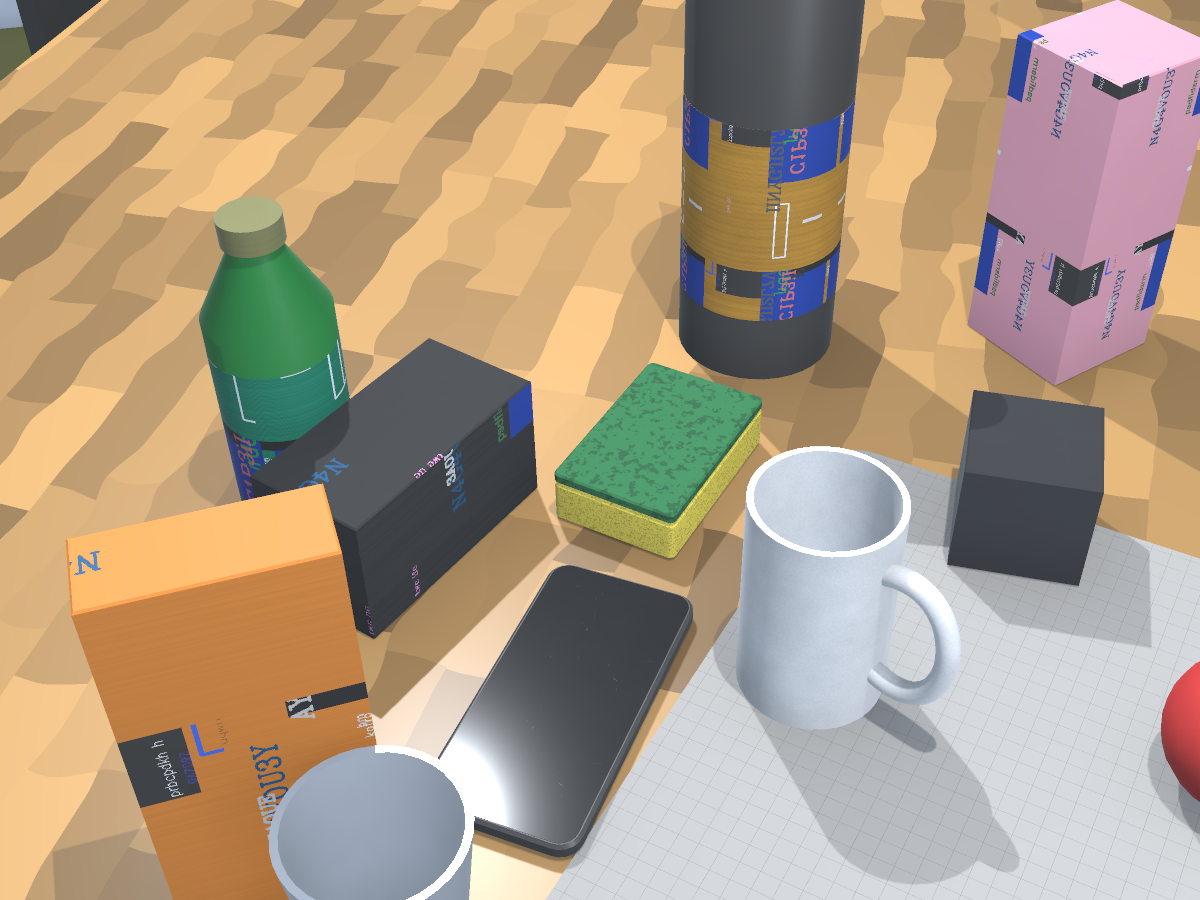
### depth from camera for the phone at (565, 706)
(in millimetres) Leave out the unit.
654

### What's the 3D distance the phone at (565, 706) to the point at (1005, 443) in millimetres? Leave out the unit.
238

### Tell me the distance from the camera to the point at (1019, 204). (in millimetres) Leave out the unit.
802

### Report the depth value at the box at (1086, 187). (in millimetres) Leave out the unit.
757

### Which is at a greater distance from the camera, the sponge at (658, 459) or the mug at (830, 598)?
sponge

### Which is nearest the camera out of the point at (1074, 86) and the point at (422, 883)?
point at (422, 883)

